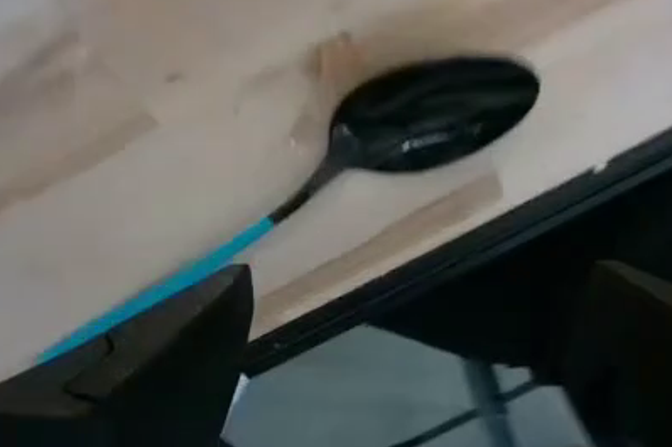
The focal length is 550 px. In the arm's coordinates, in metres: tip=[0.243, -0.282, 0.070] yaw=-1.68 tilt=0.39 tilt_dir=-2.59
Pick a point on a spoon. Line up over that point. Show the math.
Spoon: pixel (438, 107)
Spot straight below the gripper: (343, 102)
Gap right in the picture ≈ 0.029 m
Gap up in the picture ≈ -0.004 m
Picture right, in the arm's axes = (cos(yaw), sin(yaw)) = (cos(-1.68), sin(-1.68)) = (-0.109, -0.994)
Picture up, in the arm's axes = (-sin(yaw), cos(yaw)) = (0.994, -0.109)
Move = gap right × picture right + gap up × picture up = 0.029 × (-0.109, -0.994) + (-0.004) × (0.994, -0.109) = (-0.007, -0.028) m
Target = tip + move = (0.243, -0.282) + (-0.007, -0.028) = (0.236, -0.310) m
Distance to move = √((-0.007)² + (-0.028)²) = 0.029 m
Lined up to begin with (within 0.02 m)? 0.029 ≥ 0.02, so no
